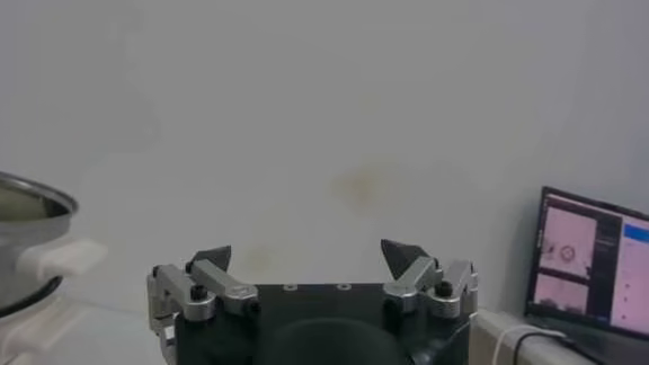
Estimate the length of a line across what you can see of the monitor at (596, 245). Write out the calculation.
Real size ~ 23.2 cm
Edges: (586, 323), (603, 203)
Size in the image = sqrt((603 - 586)**2 + (323 - 203)**2) = 121 px
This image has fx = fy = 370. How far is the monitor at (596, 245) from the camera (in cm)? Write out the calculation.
Depth = focal length * real size / size in the image = 370 * 23.2 / 121 = 70.9 cm
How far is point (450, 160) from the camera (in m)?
0.728
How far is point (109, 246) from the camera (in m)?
0.668
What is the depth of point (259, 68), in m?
0.694
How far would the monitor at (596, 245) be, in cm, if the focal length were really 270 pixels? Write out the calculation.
Depth = focal length * real size / size in the image = 270 * 23.2 / 121 = 51.8 cm
